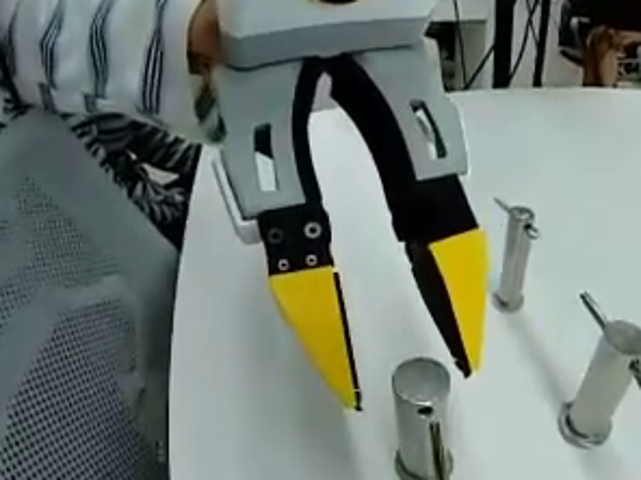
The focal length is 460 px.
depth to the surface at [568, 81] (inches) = 80.0
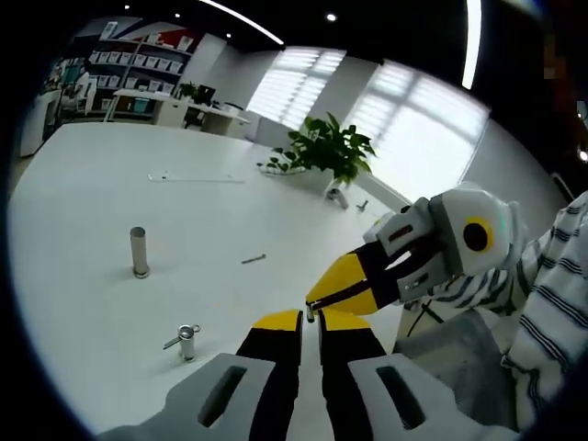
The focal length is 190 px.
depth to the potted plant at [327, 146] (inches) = 31.9
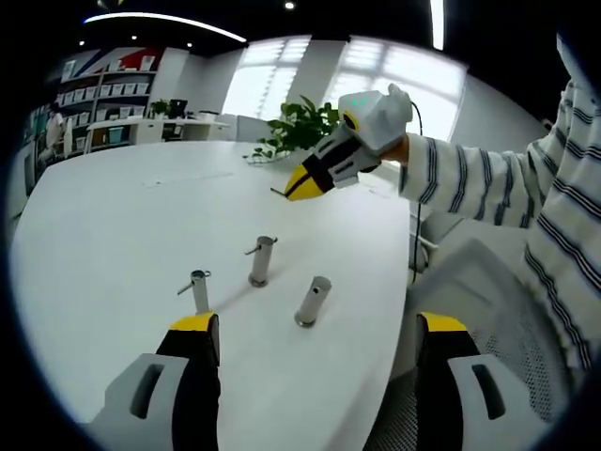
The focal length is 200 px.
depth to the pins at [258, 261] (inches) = 8.8
